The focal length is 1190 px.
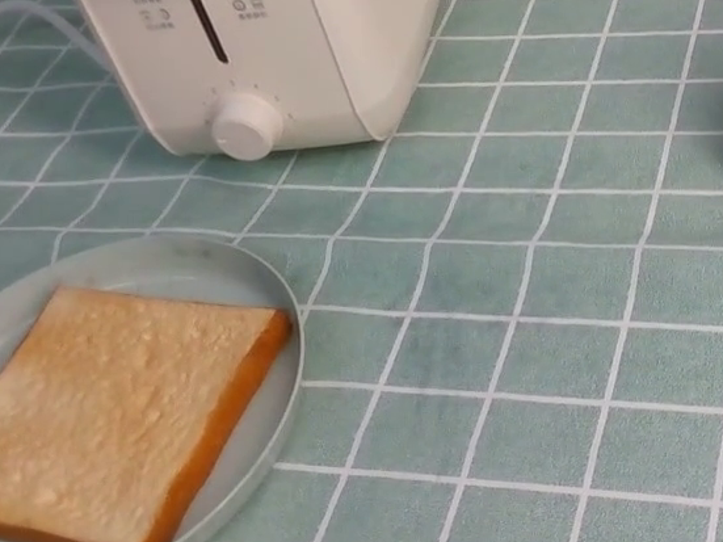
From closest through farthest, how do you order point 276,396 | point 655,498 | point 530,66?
1. point 655,498
2. point 276,396
3. point 530,66

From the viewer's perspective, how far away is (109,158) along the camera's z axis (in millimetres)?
663

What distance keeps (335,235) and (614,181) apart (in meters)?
0.133

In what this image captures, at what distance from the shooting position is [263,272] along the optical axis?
537mm

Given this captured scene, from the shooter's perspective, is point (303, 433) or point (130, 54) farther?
point (130, 54)

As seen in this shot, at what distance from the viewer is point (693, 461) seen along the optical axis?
0.418 meters

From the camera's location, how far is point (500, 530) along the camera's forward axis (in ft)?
1.402

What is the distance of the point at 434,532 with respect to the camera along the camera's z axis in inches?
17.15

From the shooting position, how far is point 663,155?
0.534 metres

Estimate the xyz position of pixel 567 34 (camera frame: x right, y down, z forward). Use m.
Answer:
(0.108, -0.126, 0.621)

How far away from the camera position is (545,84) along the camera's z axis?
59.7 centimetres

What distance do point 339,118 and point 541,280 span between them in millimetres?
130

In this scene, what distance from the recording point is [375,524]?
0.447 metres

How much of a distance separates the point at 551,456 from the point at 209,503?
132 mm

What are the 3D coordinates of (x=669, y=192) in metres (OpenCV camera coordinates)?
(0.136, -0.035, 0.517)

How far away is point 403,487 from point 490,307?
9.0cm

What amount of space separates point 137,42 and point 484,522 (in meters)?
0.273

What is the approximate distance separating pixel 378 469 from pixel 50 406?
141 millimetres

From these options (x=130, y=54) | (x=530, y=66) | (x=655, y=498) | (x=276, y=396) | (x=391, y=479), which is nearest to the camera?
(x=655, y=498)

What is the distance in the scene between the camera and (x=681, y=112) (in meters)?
0.551

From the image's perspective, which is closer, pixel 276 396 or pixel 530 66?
pixel 276 396

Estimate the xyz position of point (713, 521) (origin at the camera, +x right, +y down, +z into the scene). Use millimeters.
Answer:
(120, 87, 400)

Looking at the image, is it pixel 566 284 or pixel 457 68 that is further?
pixel 457 68
